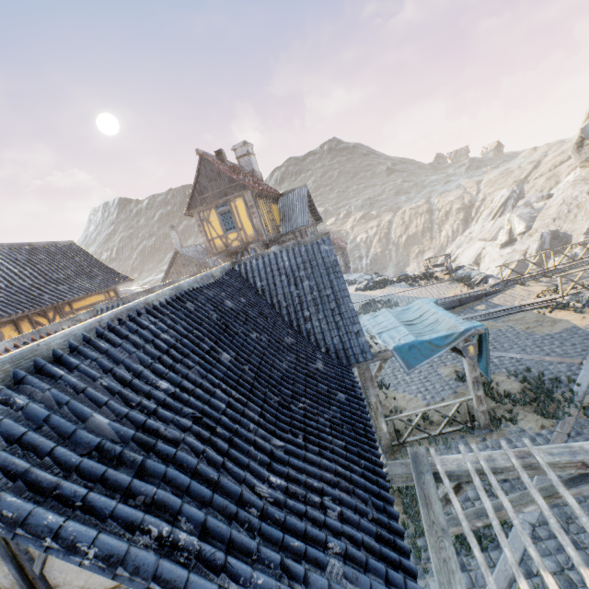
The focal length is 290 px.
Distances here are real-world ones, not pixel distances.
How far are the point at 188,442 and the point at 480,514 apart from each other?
14.4 feet

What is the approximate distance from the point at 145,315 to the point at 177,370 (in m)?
1.00

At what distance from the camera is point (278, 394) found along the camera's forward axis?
14.2 feet

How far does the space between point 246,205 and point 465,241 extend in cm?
4793

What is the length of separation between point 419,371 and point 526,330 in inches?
196

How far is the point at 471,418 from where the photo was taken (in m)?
8.76

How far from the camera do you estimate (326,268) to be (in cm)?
824

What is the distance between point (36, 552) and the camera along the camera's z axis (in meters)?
2.68

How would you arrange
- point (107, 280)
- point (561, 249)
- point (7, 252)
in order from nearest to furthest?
point (7, 252) → point (107, 280) → point (561, 249)

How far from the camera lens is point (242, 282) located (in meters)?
8.11

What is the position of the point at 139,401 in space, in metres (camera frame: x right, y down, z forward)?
(-1.41, 0.97, 2.67)

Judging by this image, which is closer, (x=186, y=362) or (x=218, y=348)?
(x=186, y=362)

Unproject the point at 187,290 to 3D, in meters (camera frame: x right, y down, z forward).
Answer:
(-1.99, -0.08, 5.47)

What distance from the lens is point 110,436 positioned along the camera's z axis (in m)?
2.29

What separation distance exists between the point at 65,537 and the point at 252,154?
26.0 meters

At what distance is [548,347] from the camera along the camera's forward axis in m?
10.9

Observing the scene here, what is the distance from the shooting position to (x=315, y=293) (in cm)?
797

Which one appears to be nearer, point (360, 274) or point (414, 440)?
point (414, 440)

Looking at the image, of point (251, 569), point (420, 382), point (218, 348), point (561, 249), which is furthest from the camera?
point (561, 249)

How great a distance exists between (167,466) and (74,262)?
16.3 m

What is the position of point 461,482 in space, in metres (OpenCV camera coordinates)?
(2.34, 2.64, 4.13)

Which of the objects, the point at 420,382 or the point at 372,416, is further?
the point at 420,382

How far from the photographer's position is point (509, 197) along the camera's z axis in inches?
1759
